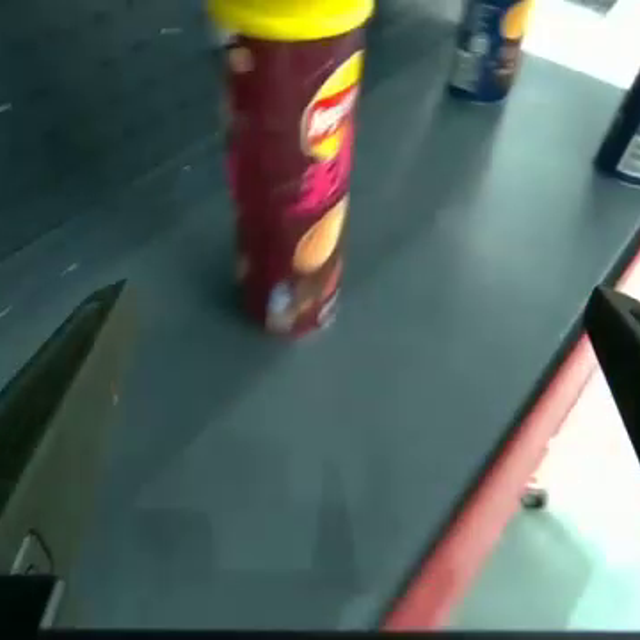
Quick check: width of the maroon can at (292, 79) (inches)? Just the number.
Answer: 2.4
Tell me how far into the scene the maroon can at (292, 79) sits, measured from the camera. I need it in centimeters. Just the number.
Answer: 24.4
